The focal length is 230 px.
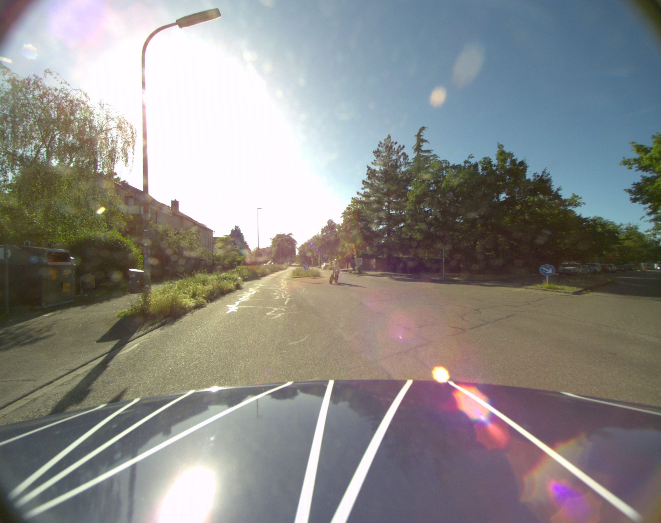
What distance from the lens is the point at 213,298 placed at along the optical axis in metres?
10.0

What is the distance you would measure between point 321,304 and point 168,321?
4.80 meters

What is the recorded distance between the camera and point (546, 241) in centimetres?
2616

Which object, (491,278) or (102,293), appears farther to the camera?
(491,278)

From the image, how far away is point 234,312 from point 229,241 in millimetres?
33986

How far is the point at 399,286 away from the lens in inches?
615

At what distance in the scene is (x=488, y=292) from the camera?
12482 millimetres

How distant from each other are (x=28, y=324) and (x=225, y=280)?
8854 millimetres

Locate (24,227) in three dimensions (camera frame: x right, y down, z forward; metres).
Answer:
(-10.62, -1.25, 8.03)

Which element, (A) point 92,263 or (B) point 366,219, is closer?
(A) point 92,263

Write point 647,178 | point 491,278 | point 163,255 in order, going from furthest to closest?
point 491,278 → point 163,255 → point 647,178

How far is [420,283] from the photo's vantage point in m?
18.0

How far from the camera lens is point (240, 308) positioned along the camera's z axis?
28.0 feet

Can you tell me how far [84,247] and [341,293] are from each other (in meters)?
11.5

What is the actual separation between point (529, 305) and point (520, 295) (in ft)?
11.2

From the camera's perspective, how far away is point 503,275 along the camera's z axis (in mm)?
25887

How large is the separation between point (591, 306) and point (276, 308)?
11.9 meters

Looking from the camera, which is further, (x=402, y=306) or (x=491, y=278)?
(x=491, y=278)

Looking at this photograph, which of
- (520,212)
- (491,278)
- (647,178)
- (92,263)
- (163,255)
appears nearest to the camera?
(92,263)

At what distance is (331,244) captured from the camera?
46.8m

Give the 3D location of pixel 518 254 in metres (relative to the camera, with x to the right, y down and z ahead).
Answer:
(22.15, -1.16, 27.47)

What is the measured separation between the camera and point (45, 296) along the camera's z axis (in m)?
6.38

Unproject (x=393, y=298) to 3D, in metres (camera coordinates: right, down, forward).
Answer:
(2.76, 1.52, 10.34)
